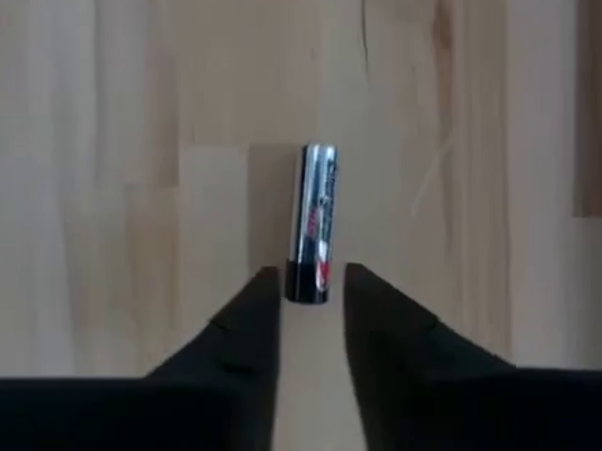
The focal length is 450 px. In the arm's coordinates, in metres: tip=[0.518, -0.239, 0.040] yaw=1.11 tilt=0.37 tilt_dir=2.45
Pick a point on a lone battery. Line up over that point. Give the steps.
Lone battery: at (312, 222)
Spot straight below the gripper: (278, 265)
Offset right in the image: about 0.008 m
Offset up in the image: about 0.015 m
Image right, in the arm's axes = (cos(yaw), sin(yaw)) = (cos(1.11), sin(1.11)) = (0.445, 0.896)
Image up, in the arm's axes = (-sin(yaw), cos(yaw)) = (-0.896, 0.445)
Move = offset right * image right + offset up * image up = 0.008 * (0.445, 0.896) + 0.015 * (-0.896, 0.445) = (-0.010, 0.014) m
Target = tip + move = (0.518, -0.239) + (-0.010, 0.014) = (0.508, -0.225) m
Distance to move = sqrt((-0.010)^2 + 0.014^2) = 0.017 m
Already lined up (within 0.02 m)? 0.017 < 0.02, so yes
